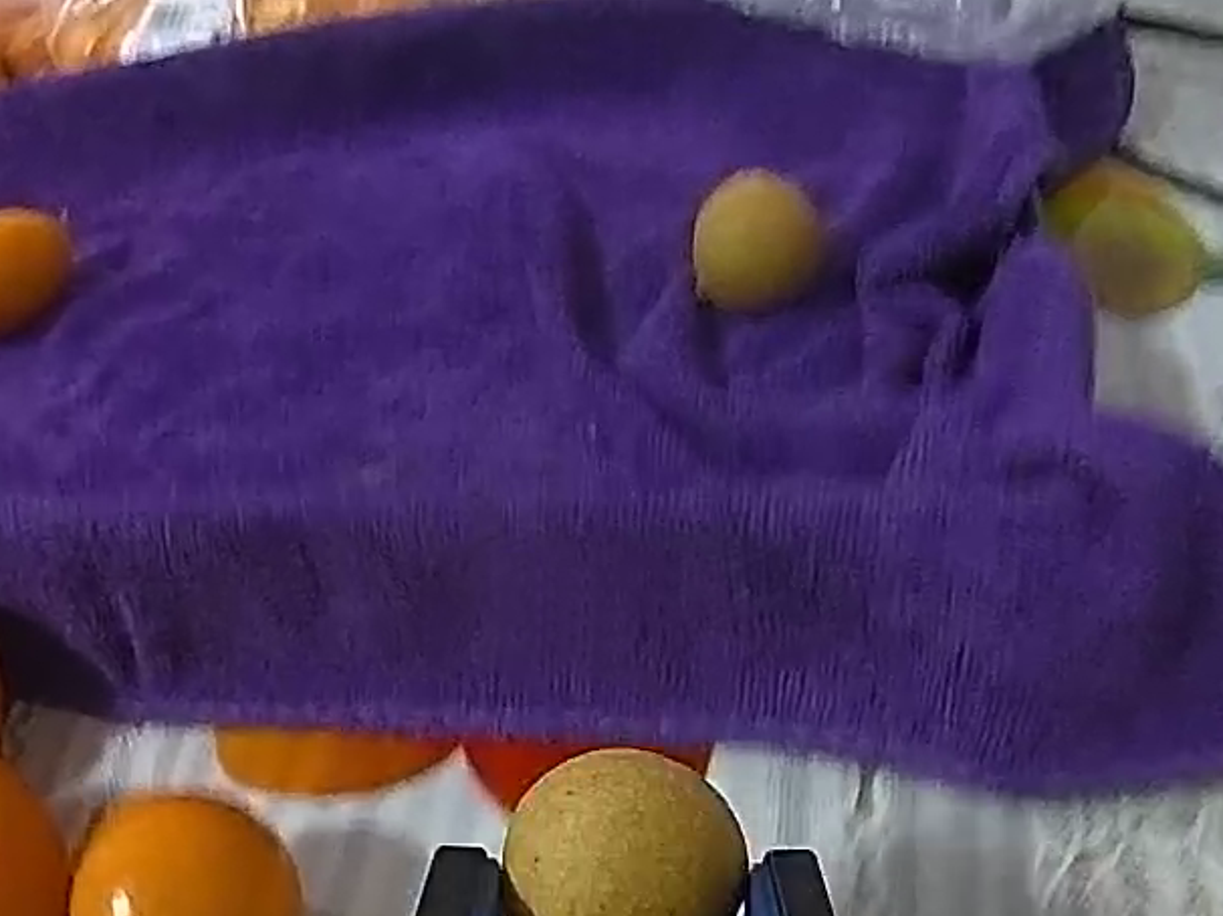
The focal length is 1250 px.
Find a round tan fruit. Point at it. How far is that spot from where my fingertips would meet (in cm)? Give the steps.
Where the fingertips would meet: at (635, 914), depth ≈ 12.9 cm
Round tan fruit: at (620, 884), depth ≈ 11.4 cm
Forward = object depth - fingertip depth = 11.4 - 12.9 = -1.5 cm
Right of the fingertips ≈ -0.2 cm
Down from the fingertips ≈ -0.7 cm
Straight-line distance = √(forward² + right² + down²) = √((-1.5)² + (-0.2)² + (-0.7)²) = 1.7 cm
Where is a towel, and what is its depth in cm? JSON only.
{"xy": [440, 408], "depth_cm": 24.3}
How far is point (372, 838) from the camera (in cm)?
18.2
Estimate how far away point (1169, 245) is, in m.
0.260
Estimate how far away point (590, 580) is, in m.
0.172
